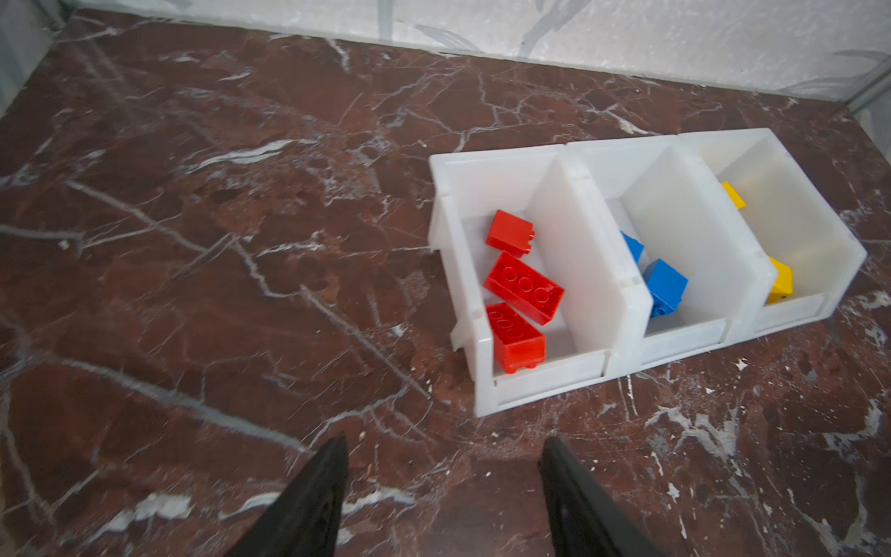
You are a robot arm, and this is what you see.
Which object is closer to the gripper's fingertips in 3D space, the red lego at pixel (515, 281) or the blue lego at pixel (666, 283)?

The red lego.

Please say whether the red-lego container at pixel (512, 235) appears left or right of the blue lego at pixel (666, 283) in the photo.

Left.

Moving forward 300 millimeters, would the gripper's fingertips stop short of the red-lego container at pixel (512, 235)? (yes/no)

No.

